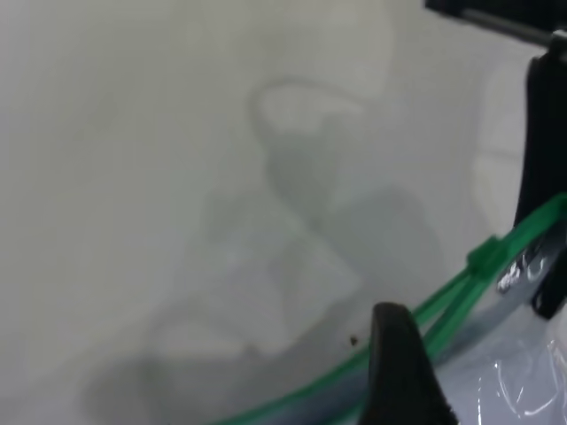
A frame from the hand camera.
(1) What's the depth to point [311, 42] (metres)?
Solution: 0.307 metres
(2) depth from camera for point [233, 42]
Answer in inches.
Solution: 11.7 inches
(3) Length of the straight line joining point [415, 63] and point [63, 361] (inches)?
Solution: 9.7 inches
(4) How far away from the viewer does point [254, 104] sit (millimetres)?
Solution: 289 millimetres
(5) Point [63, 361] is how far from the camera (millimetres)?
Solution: 234 millimetres
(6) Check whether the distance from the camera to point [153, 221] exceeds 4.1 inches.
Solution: Yes
